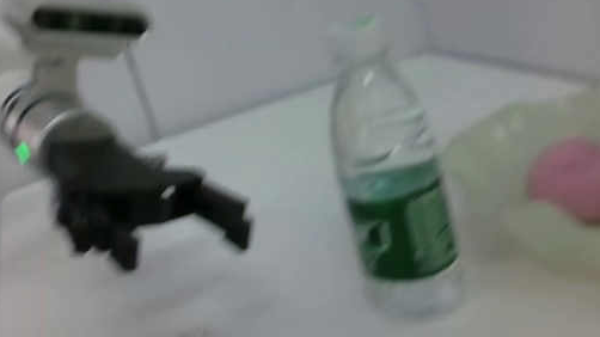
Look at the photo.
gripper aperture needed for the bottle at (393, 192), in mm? Somewhere near 58 mm.
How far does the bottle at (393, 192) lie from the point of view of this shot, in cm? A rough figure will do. Somewhere near 40 cm.
